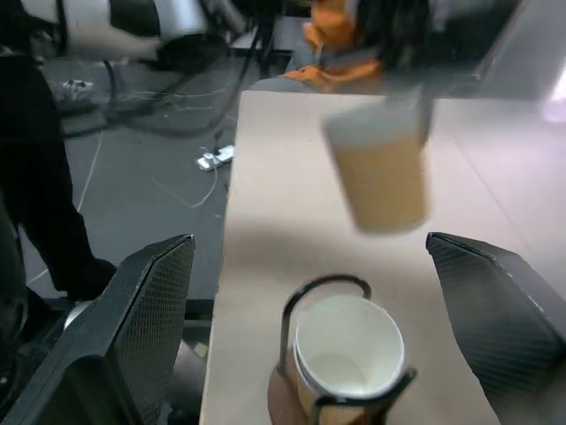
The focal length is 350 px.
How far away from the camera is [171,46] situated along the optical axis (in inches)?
11.26

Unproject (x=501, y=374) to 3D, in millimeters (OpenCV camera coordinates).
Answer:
(45, 33, 70)

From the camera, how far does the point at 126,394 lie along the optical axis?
0.200 feet

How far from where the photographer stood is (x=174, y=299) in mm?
85

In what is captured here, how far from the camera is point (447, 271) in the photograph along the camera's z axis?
92 mm

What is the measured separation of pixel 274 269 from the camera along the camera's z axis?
400 mm

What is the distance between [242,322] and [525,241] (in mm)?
372

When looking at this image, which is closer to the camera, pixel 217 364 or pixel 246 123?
pixel 217 364

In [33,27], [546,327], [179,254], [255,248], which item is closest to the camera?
[546,327]

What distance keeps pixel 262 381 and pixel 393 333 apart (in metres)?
0.145

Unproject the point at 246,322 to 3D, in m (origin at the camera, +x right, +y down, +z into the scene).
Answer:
(-0.033, 0.112, 0.353)

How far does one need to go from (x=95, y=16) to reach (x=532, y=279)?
304 millimetres

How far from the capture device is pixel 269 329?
1.140 ft

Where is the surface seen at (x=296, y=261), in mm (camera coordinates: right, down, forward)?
(21, 58, 408)

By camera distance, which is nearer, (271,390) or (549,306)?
(549,306)

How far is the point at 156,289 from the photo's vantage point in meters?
0.074

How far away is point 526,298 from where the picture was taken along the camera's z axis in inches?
2.53

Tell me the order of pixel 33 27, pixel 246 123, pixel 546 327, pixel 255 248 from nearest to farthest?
pixel 546 327 → pixel 33 27 → pixel 255 248 → pixel 246 123

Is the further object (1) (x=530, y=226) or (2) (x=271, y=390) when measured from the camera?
(1) (x=530, y=226)

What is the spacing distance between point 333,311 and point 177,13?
0.833 ft

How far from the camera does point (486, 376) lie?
0.075 meters

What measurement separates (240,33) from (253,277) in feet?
0.810

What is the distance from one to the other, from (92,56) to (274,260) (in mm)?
267
